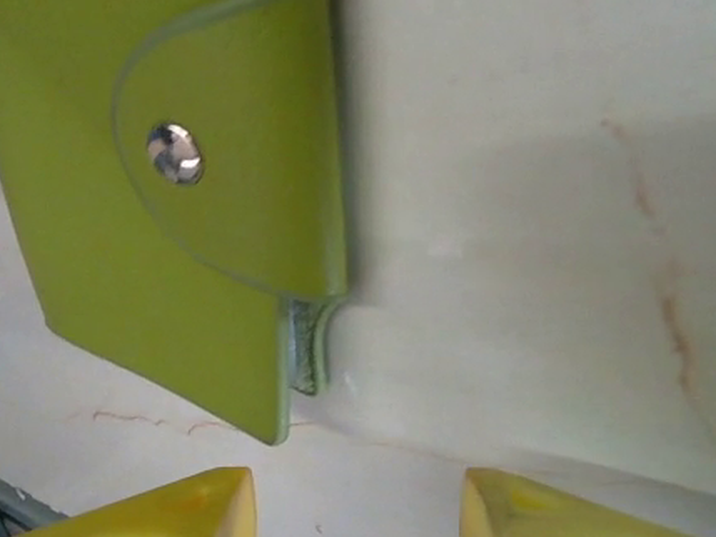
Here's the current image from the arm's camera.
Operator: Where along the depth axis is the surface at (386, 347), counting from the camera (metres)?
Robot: It's about 0.114 m away.
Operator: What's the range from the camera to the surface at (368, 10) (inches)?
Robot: Close to 3.5 in.
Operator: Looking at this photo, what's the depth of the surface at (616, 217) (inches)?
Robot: Estimated at 3.2 in.
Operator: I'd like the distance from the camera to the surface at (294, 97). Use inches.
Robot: That's 3.4 in.
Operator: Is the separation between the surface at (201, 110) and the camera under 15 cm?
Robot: yep
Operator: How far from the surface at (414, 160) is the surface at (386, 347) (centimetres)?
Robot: About 3.5 cm, straight-line.
